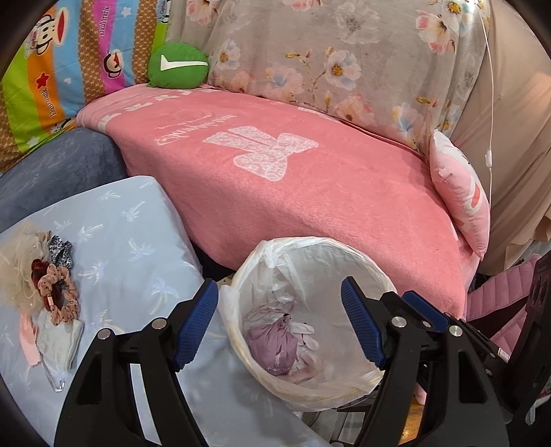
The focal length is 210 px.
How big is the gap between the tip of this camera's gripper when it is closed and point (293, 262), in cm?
21.9

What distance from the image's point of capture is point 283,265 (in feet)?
1.086

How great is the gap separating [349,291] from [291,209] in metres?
0.253

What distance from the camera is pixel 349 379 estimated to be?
20.7cm

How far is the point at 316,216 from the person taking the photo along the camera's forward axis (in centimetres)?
34.3

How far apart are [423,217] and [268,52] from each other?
907mm

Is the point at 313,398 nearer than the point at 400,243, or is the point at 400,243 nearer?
the point at 313,398

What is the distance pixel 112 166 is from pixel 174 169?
38.5 centimetres

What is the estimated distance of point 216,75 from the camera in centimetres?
89.2

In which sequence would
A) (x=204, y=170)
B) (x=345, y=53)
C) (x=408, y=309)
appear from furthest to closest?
(x=345, y=53) > (x=204, y=170) > (x=408, y=309)

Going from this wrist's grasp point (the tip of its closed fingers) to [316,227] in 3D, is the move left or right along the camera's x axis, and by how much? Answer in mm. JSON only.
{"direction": "right", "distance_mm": 59}

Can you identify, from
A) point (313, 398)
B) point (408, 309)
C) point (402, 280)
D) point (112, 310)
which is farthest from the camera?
point (402, 280)

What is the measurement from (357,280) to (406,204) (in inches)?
9.57

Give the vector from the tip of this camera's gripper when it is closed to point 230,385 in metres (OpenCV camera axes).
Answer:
(-0.051, 0.133, 0.038)

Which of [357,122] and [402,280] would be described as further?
[357,122]

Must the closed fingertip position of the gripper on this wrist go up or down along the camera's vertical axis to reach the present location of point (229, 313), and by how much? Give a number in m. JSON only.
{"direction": "down", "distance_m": 0.063}

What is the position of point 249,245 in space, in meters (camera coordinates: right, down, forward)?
(-0.061, 0.041, 0.412)

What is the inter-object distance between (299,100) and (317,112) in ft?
0.339

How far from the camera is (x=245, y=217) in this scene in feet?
1.263

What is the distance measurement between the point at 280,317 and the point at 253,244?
0.534 feet

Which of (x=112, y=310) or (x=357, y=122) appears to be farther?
(x=357, y=122)

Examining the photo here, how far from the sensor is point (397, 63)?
54.0cm

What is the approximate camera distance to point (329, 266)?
0.363 metres

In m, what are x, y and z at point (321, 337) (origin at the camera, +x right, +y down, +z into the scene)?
(0.089, 0.246, 0.411)

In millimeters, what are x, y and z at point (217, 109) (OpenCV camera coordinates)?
(-219, -400, 631)

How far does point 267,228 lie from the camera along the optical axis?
37.9cm

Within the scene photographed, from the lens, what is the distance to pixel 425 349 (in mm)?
64
